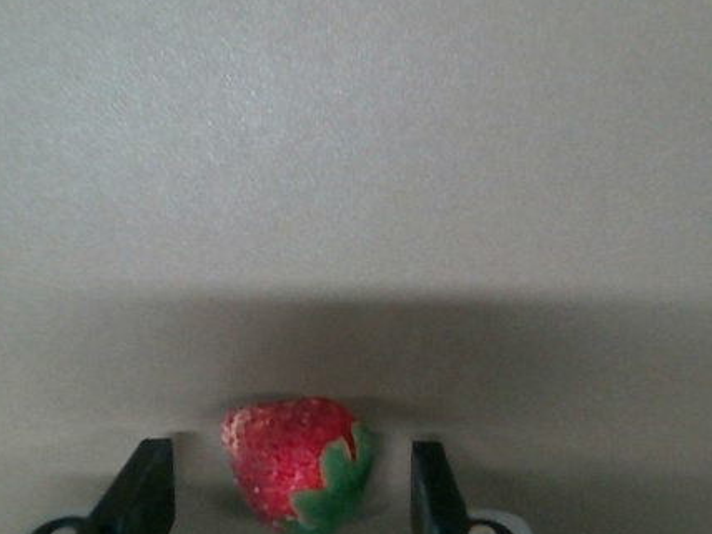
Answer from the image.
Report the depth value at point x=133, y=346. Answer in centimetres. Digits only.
15.8
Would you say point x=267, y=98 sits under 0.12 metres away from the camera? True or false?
False.
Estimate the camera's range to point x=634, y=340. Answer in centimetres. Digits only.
16.2
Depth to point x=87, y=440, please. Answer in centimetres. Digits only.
15.9
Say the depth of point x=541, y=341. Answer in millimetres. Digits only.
161
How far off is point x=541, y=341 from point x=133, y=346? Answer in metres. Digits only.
0.100
